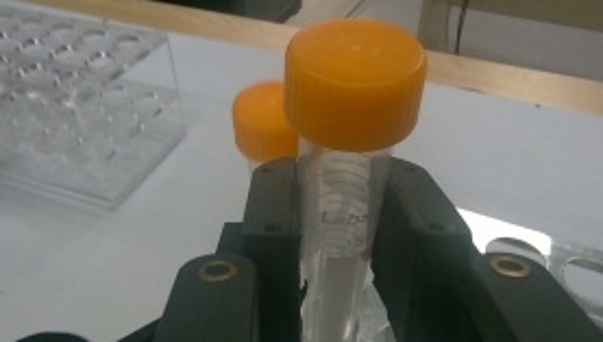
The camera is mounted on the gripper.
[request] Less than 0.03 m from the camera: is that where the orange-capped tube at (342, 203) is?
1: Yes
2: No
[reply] 2
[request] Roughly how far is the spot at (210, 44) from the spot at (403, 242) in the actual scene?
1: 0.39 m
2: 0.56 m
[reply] 1
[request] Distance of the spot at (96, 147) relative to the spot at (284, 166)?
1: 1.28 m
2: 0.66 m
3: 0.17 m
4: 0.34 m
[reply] 3
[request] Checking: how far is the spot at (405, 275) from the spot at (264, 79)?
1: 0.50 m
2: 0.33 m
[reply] 2
